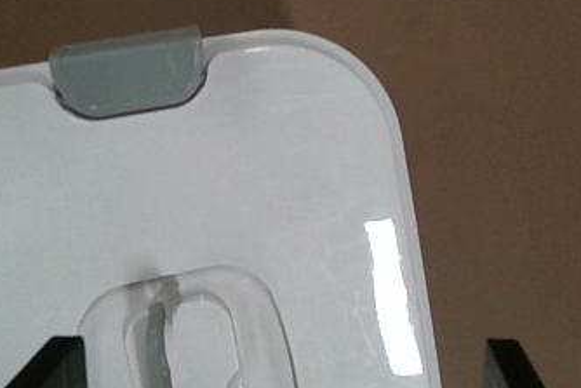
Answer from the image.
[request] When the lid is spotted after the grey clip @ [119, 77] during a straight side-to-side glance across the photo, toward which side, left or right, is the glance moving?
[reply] right
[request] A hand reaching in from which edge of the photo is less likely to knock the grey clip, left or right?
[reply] right
